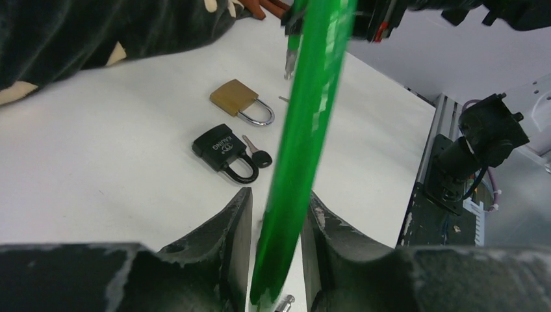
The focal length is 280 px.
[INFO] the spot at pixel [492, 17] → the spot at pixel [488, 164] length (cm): 25.2
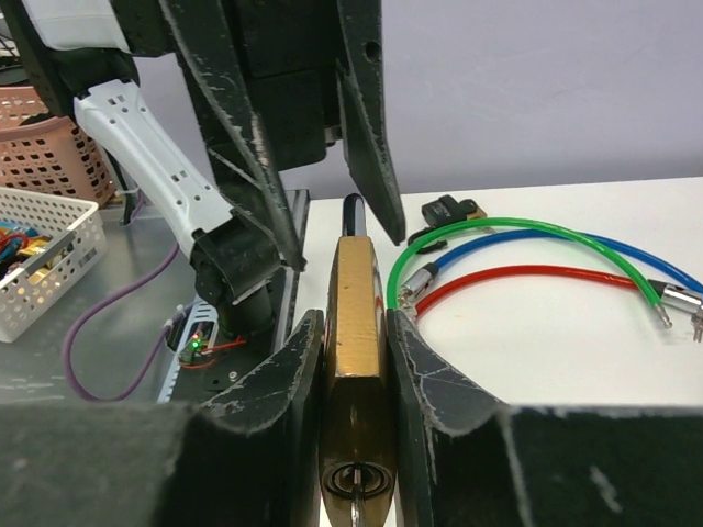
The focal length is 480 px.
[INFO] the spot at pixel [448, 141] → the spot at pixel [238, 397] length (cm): 74.5
